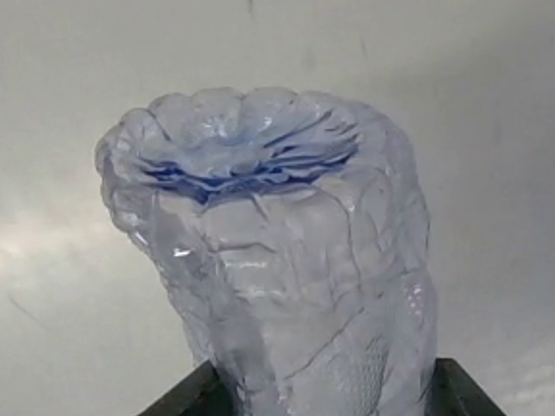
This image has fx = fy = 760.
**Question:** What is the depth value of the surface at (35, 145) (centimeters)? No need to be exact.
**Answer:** It's roughly 28 centimeters from the lens.

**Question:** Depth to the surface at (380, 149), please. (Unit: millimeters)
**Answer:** Approximately 139 millimeters.

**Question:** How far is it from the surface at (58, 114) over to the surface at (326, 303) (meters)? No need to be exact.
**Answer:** That's roughly 0.17 meters.

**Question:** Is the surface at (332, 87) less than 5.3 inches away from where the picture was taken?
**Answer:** Nope.

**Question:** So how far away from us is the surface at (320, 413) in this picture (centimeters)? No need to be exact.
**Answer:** Looks like 14 centimeters.

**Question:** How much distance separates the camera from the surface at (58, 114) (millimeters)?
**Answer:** Roughly 274 millimeters.

